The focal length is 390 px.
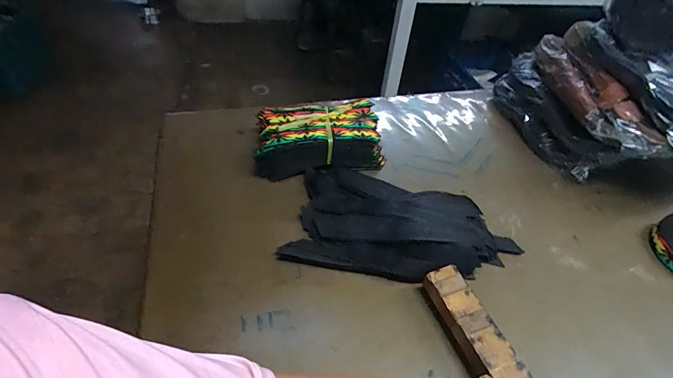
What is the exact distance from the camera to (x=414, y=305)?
1.462ft

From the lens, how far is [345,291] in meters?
0.455

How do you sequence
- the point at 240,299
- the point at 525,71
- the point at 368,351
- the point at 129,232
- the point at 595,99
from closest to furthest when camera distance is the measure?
the point at 368,351 → the point at 240,299 → the point at 595,99 → the point at 525,71 → the point at 129,232

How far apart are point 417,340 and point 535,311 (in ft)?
0.525

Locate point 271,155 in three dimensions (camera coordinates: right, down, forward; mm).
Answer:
(-95, -49, 566)

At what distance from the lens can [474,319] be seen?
1.299 ft

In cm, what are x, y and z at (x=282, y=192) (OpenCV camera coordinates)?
(-7.9, 0.5, 56.2)

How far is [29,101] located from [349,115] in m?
0.709

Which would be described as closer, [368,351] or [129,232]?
[368,351]

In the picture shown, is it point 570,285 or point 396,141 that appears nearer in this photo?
point 570,285

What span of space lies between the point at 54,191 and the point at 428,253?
43.92 inches

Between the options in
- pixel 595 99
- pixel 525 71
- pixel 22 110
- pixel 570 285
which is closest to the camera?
pixel 570 285

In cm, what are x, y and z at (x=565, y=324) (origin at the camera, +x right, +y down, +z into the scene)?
(27.0, 16.0, 45.4)

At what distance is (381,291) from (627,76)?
466 millimetres

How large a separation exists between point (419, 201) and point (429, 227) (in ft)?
0.121

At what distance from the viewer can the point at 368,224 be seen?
0.482 metres

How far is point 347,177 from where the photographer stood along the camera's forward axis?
0.546m

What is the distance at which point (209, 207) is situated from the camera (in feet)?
1.848

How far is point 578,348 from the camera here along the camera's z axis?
1.424ft

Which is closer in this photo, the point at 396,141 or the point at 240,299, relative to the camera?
the point at 240,299

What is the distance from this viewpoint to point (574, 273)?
0.499 m

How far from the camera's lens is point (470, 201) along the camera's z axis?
0.507 meters

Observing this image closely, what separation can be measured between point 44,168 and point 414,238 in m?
1.052
